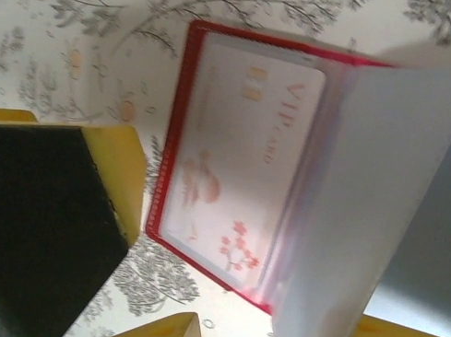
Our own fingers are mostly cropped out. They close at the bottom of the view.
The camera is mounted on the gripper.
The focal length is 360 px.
Input: The pale VIP card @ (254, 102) within 40 mm of the fingers' ends?
Output: no
